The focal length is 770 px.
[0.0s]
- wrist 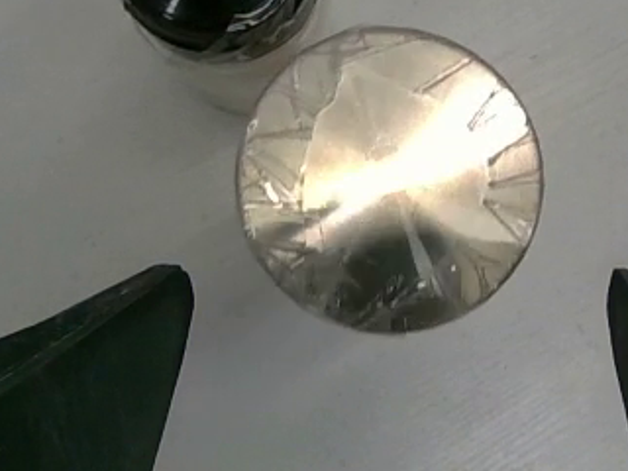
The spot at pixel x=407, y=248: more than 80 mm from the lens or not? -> yes
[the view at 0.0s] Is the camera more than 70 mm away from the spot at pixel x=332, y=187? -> yes
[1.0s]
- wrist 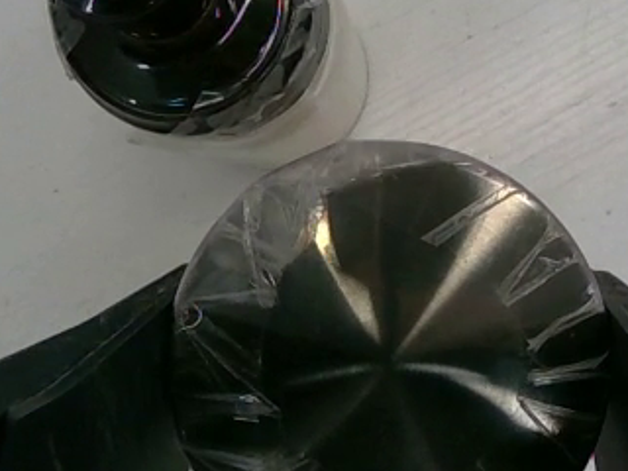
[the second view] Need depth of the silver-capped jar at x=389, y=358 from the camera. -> 110 mm
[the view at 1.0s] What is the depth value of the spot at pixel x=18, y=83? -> 289 mm
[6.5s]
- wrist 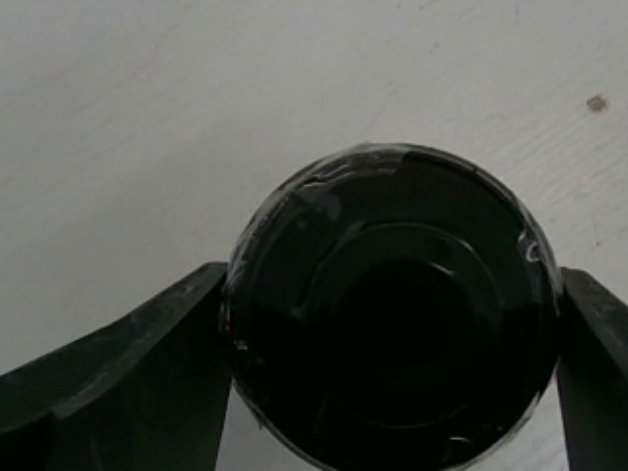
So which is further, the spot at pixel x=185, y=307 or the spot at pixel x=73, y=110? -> the spot at pixel x=73, y=110
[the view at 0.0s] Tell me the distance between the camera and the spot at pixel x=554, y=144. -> 318 mm
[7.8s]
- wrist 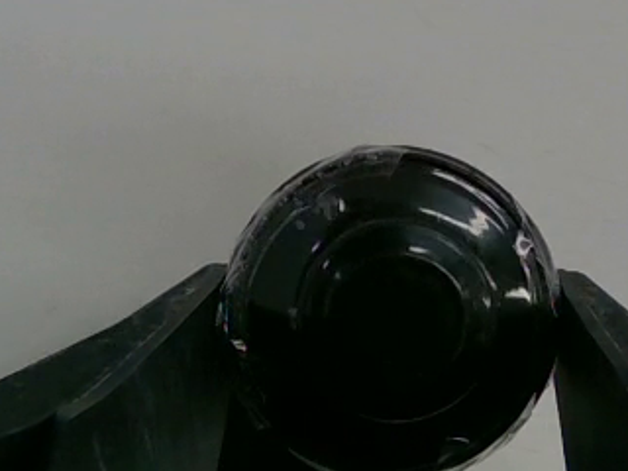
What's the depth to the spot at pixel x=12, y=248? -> 444 mm
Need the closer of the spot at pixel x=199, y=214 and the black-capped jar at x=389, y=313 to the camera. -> the black-capped jar at x=389, y=313
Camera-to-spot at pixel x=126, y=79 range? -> 471 mm
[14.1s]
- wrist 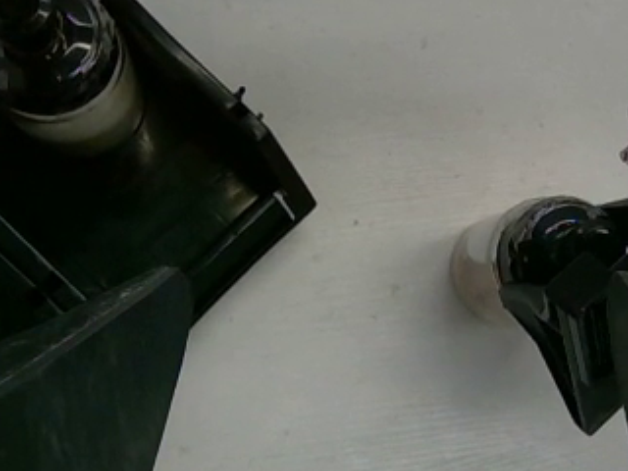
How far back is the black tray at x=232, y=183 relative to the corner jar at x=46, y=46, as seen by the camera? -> 118 mm
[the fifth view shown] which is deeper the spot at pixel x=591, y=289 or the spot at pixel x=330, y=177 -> the spot at pixel x=330, y=177
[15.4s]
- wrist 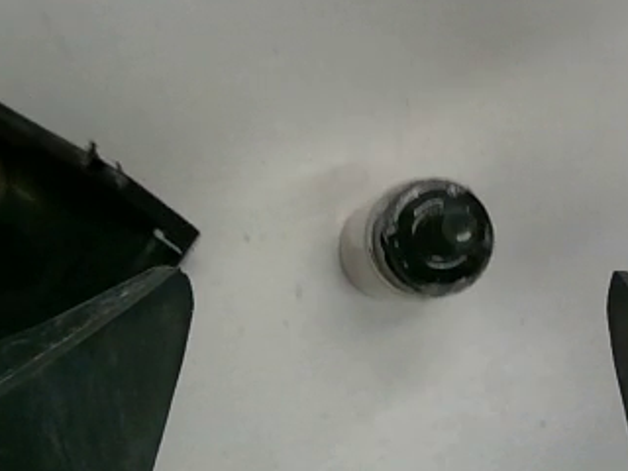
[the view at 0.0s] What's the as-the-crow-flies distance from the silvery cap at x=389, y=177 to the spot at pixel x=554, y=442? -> 199 mm
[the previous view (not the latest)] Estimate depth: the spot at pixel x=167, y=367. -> 147 mm
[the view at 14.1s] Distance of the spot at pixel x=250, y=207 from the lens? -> 409 mm
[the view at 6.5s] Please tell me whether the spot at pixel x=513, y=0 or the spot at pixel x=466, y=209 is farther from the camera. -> the spot at pixel x=513, y=0
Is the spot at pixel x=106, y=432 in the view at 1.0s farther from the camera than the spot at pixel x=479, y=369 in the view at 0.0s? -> no
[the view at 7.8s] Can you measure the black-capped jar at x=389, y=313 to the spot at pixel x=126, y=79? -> 381 mm
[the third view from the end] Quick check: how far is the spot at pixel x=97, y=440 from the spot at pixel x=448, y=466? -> 61 mm
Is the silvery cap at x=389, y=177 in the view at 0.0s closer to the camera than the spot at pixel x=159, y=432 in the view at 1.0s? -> no
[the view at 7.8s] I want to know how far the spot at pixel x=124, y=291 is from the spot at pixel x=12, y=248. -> 67 mm
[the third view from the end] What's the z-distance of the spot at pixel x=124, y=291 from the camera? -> 433 mm
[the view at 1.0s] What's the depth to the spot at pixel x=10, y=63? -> 290 mm
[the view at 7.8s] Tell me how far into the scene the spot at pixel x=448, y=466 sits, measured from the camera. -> 127 mm
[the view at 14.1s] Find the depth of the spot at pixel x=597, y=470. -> 448 mm
